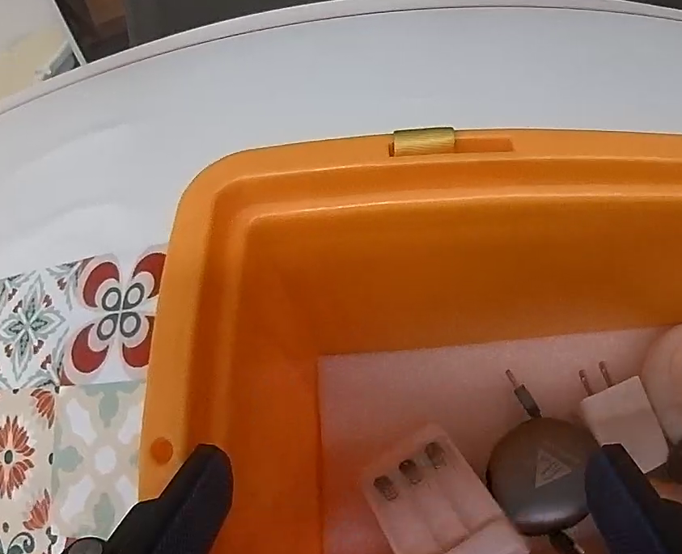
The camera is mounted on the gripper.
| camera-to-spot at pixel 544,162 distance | 14.6 centimeters |
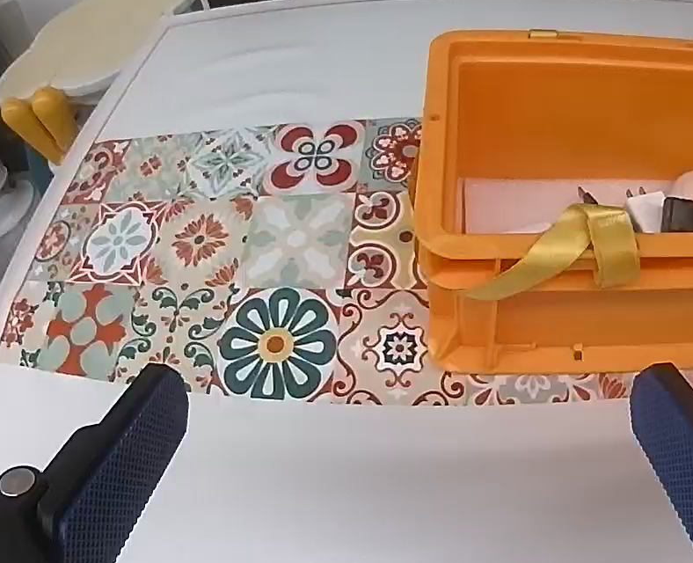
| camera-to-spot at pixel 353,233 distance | 44.8 centimeters |
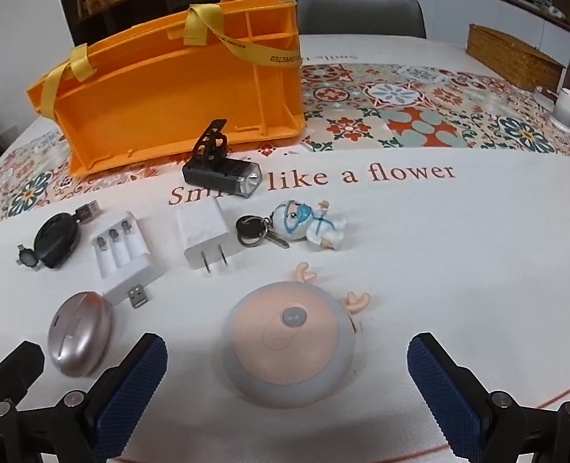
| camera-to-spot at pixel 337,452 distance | 12.2 centimeters |
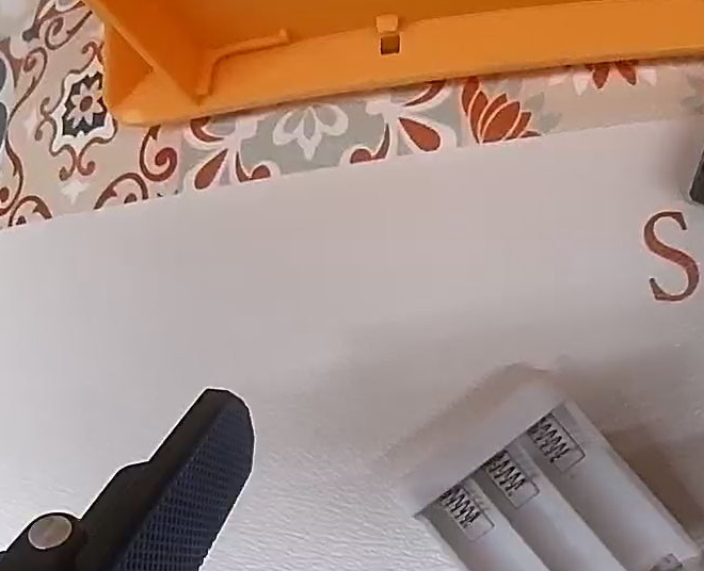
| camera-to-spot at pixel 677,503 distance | 14.1 centimeters |
